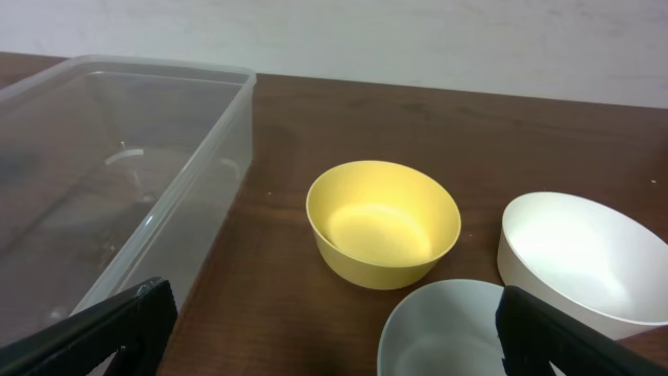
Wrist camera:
Operator: If a pan meant to centre the white bowl at pixel (580, 255) went the right way but far too far, which edge of the view would the white bowl at pixel (580, 255) drift toward, right or left?
Robot: left
Operator: Gust hitting the white bowl at pixel (580, 255) on its outward-facing side: would it move left or right in the photo?
Robot: left
